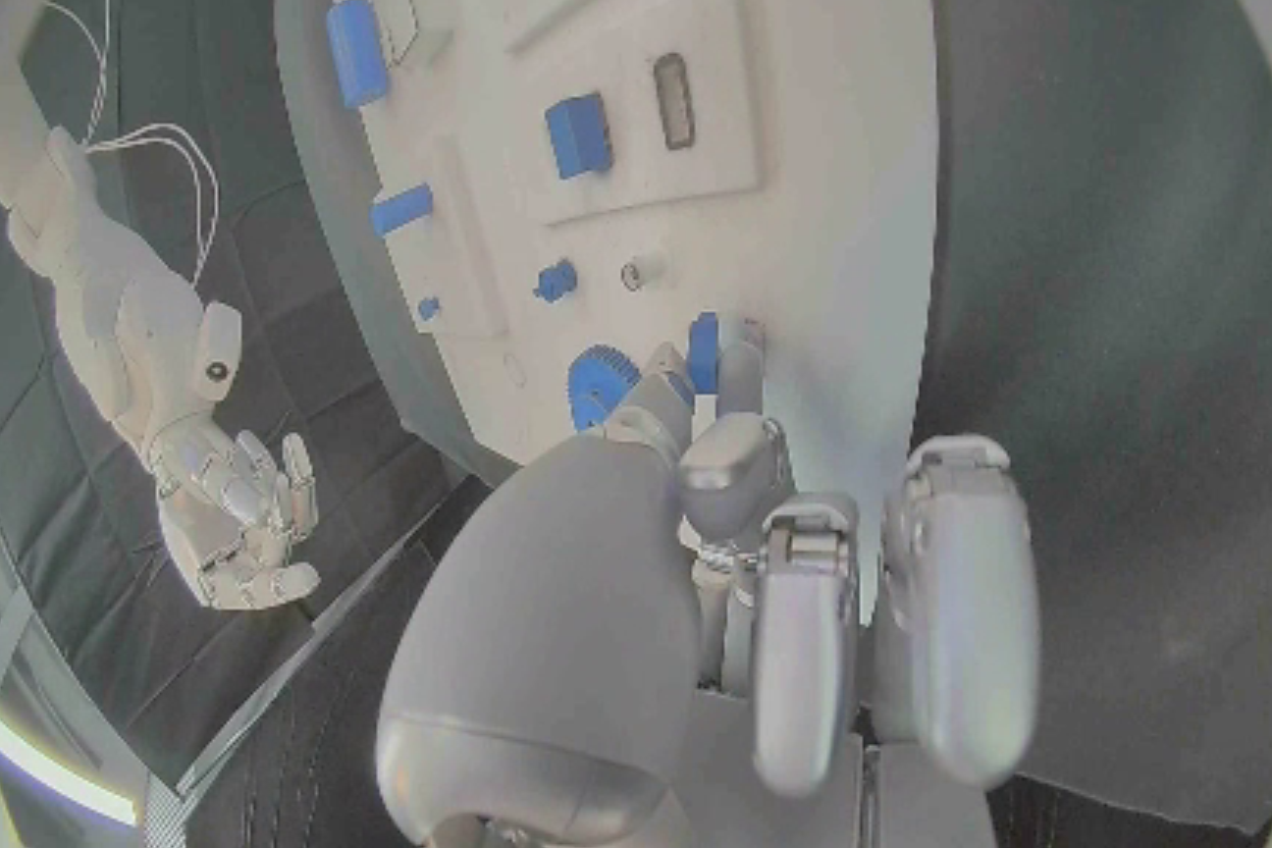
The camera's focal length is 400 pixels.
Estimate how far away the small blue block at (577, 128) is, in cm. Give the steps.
Real size: about 2.2 cm
Endpoints: (572, 99), (586, 172)
Apparent size = sqrt((586 - 572)^2 + (172 - 99)^2) = 74 px
Depth = focal length * real size / apparent size = 400 * 2.2 / 74 = 11.9 cm
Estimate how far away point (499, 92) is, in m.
0.15
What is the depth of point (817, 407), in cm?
14.3
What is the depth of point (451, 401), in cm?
41.5
